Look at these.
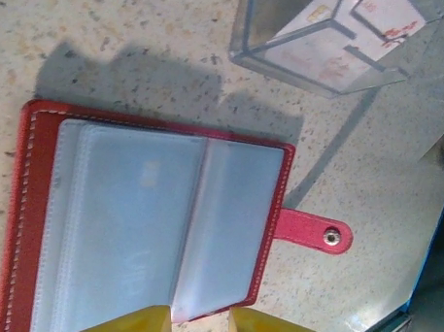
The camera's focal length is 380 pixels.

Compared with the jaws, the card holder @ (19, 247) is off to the left.
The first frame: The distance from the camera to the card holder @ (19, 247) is 4.9 inches.
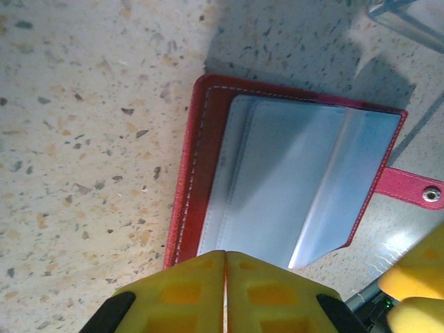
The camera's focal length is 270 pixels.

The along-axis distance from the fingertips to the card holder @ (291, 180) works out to 1.3 inches.
